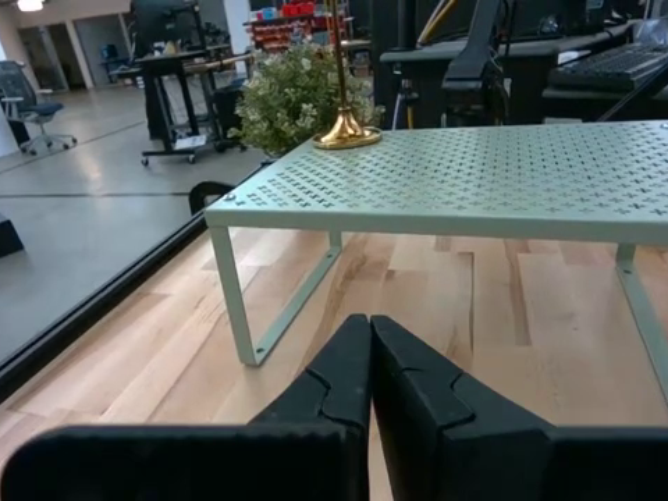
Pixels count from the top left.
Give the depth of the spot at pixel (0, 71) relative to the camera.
3.421 m.
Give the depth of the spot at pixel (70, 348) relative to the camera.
0.455 m.
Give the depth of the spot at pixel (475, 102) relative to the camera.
0.670 m.
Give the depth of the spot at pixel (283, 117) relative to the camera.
0.621 m.
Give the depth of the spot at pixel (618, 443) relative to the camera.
0.035 m.
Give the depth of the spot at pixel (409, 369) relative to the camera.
0.075 m.
